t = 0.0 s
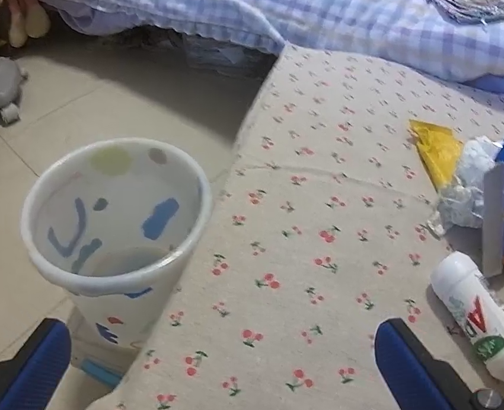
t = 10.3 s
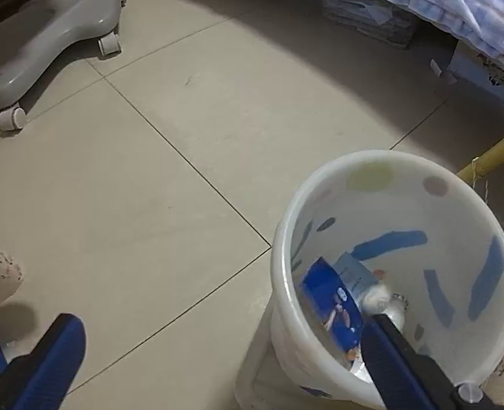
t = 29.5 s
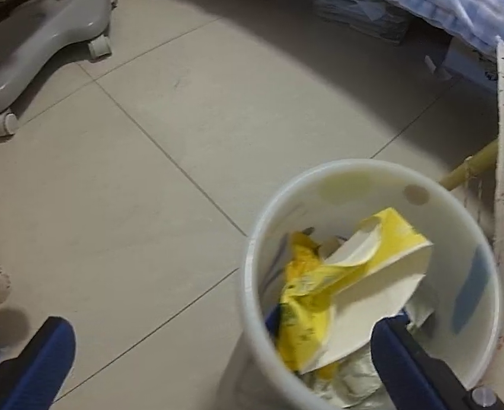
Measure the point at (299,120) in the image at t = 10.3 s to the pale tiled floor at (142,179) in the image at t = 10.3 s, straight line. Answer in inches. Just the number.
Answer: 12.8
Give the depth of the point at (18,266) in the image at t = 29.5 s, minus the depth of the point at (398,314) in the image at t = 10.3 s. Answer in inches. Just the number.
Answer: 7.2
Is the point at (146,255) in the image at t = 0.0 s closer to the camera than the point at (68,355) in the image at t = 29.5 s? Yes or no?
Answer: No.
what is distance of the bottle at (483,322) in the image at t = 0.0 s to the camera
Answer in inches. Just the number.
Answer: 8.0
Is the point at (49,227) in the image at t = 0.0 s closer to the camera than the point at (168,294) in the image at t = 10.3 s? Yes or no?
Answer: Yes.
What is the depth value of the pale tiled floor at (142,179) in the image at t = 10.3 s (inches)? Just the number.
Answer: 24.5
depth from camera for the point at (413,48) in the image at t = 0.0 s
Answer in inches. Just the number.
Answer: 19.5
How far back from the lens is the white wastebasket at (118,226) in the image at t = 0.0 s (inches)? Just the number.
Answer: 17.7
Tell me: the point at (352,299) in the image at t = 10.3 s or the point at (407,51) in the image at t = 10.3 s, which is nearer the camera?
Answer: point at (352,299) in the image at t = 10.3 s
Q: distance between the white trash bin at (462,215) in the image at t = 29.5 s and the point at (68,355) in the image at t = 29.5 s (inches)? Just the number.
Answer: 10.2
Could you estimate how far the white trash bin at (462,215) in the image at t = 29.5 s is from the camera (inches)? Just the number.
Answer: 9.4
